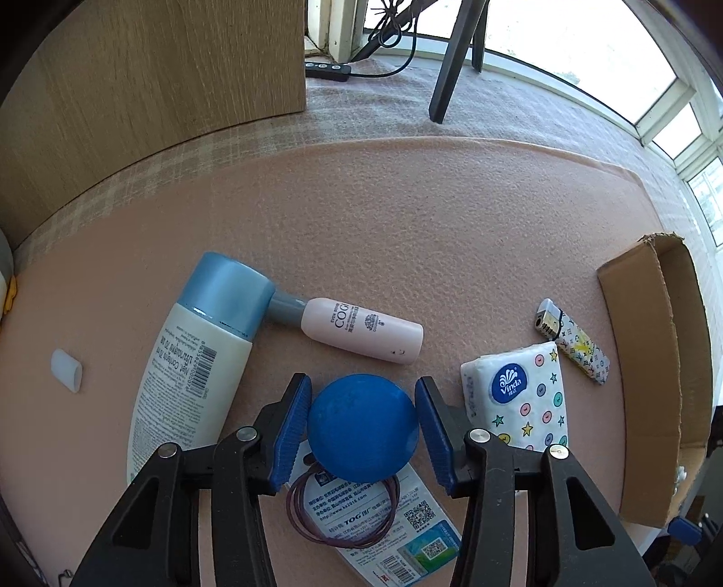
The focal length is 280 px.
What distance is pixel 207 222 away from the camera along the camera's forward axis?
0.15 m

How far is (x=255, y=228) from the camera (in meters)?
0.15

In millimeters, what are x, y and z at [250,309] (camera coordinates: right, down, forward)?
(-49, 1, 115)

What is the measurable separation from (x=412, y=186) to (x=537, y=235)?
0.334 feet

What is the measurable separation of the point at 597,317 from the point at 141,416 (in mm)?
304

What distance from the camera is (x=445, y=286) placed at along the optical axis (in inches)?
6.05

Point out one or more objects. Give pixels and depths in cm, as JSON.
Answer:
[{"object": "small pink bottle", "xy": [362, 334], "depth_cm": 12.2}, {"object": "tissue pack", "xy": [520, 397], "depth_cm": 11.2}, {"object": "patterned lighter", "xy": [574, 343], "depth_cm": 14.4}, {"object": "printed packet", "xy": [403, 503], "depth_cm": 11.2}, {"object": "blue round lid", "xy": [363, 427], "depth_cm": 10.9}, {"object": "white lotion bottle", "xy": [190, 370], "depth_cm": 9.9}]

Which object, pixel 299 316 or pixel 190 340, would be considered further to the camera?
pixel 299 316

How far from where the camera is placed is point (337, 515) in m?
0.11

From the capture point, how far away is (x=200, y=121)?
157 millimetres

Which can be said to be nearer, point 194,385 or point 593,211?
point 194,385

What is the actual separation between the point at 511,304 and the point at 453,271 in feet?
0.14

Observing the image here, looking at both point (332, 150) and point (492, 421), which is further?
point (332, 150)

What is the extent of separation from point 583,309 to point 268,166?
25.2 centimetres

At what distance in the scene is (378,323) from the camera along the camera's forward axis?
124 millimetres

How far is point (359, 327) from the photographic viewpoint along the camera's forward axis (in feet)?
0.40

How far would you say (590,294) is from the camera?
17.0 cm

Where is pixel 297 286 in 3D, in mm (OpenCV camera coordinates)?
(-35, -12, 143)
